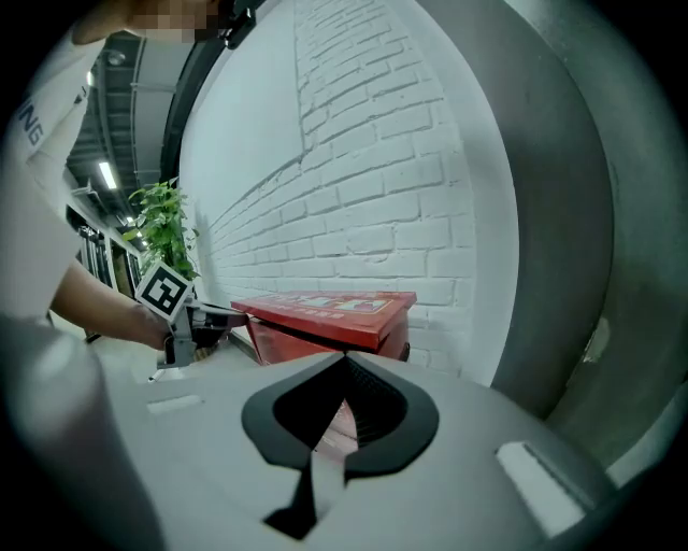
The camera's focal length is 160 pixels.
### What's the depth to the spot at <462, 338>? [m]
I'd estimate 0.297 m.

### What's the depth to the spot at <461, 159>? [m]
I'd estimate 0.221 m.

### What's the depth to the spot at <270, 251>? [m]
I'd estimate 0.594 m.

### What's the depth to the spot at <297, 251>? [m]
I'd estimate 0.510 m.

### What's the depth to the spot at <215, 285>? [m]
I'd estimate 1.190 m.

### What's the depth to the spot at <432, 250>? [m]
I'd estimate 0.298 m.

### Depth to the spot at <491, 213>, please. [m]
Roughly 0.212 m.

